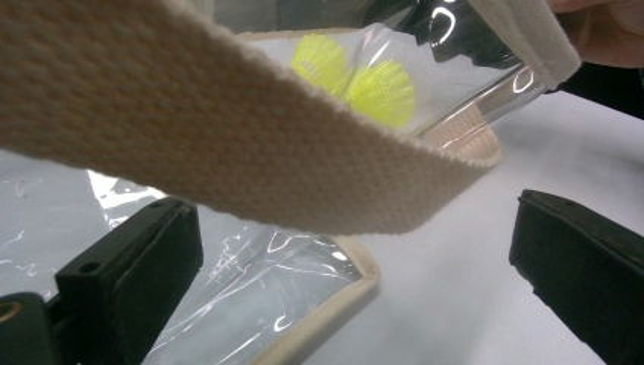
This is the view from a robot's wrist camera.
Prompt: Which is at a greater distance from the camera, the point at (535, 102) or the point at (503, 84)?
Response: point at (535, 102)

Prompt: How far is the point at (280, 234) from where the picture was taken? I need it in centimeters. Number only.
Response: 18.8

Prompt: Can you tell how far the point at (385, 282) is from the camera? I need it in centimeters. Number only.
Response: 18.3

